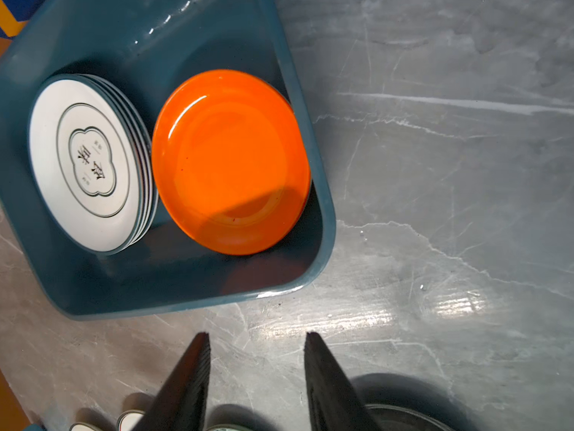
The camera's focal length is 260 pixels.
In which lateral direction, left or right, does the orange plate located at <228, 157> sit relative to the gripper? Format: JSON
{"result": "left"}

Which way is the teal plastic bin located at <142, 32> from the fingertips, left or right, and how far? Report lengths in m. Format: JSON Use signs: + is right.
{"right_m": -0.103}

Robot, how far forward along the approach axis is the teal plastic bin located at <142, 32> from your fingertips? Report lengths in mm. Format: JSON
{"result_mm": 217}

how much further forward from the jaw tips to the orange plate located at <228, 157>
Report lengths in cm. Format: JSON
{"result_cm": 16.3}

